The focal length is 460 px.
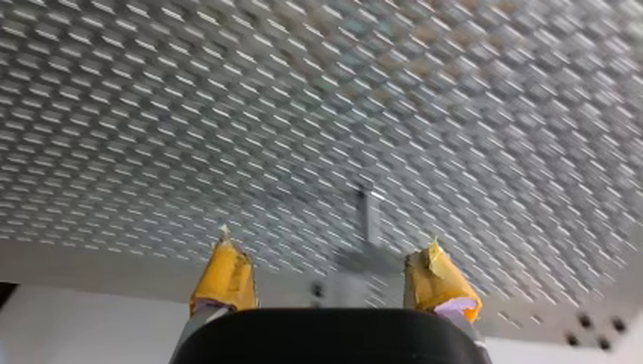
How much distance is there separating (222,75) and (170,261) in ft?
0.639

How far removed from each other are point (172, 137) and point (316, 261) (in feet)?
0.516

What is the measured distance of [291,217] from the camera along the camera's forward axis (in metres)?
0.360

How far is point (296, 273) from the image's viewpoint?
404mm

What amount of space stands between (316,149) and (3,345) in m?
0.585

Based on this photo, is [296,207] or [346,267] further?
[346,267]

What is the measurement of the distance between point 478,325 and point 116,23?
1.262 ft

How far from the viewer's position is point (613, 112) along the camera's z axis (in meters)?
0.283

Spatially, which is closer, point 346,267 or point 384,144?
point 384,144

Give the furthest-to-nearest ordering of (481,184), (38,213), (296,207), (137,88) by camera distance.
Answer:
(38,213), (296,207), (481,184), (137,88)

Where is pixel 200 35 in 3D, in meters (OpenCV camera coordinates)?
(-0.072, -0.094, 0.271)

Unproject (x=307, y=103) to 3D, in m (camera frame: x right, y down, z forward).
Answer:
(-0.011, -0.059, 0.294)

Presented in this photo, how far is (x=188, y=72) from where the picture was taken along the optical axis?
0.286 meters

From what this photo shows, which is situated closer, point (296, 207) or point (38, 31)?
point (38, 31)

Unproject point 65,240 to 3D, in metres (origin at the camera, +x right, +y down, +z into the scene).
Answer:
(-0.224, 0.040, 0.399)

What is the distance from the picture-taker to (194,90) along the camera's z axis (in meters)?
0.294

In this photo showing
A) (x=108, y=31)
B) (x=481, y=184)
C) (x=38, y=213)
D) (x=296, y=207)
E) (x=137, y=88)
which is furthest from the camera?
(x=38, y=213)

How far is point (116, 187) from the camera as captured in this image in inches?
13.93

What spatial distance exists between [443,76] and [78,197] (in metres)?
0.291

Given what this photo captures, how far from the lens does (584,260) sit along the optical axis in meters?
0.364

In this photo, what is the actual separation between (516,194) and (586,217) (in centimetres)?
5.7

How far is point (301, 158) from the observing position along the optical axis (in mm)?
323

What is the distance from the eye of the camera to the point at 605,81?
0.270 m
